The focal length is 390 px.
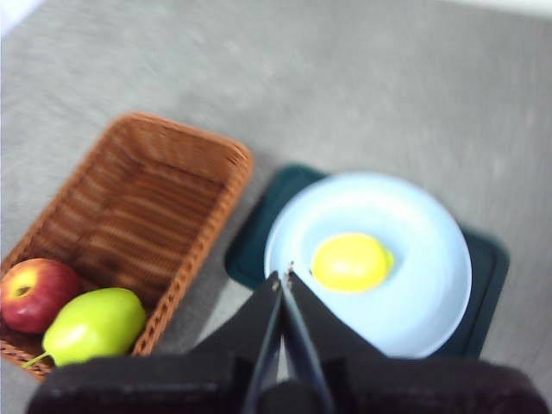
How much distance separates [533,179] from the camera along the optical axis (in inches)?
16.32

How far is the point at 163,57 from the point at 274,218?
32.6 cm

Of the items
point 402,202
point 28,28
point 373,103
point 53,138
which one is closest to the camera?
point 402,202

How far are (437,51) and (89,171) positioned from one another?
446 mm

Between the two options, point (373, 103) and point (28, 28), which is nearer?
point (373, 103)

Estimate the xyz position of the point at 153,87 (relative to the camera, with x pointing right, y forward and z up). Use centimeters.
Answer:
(-18.1, 54.8, 16.6)

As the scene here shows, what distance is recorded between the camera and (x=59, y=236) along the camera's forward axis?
39.8 centimetres

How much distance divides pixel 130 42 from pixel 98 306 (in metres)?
0.43

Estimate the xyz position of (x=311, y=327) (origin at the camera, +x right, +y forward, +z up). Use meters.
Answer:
(0.007, 0.091, -0.028)

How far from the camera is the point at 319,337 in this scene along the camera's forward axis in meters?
0.09

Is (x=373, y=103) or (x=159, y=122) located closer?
(x=159, y=122)

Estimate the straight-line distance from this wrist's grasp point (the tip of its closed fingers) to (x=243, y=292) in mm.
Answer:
273

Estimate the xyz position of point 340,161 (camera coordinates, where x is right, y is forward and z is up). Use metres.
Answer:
(0.069, 0.468, 0.053)

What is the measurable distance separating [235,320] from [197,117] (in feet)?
1.50

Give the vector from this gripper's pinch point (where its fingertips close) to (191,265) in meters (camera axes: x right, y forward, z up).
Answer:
(-0.082, 0.218, -0.023)

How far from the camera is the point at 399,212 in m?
0.38

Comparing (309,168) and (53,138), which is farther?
(53,138)

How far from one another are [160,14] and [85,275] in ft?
1.34

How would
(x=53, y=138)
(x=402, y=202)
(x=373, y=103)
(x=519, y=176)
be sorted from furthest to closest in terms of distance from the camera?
1. (x=53, y=138)
2. (x=373, y=103)
3. (x=519, y=176)
4. (x=402, y=202)

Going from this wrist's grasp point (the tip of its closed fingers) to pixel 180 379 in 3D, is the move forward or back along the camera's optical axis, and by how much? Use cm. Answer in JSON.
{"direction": "back", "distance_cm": 6.9}

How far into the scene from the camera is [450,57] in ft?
1.64

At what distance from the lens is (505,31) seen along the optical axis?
500mm

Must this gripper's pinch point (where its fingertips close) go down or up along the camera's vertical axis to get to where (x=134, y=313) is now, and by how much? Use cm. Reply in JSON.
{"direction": "down", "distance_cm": 6.2}

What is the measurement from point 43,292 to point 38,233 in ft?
0.25

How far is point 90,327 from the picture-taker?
299 millimetres

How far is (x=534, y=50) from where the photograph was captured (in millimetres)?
484

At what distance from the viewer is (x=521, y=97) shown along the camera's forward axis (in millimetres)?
460
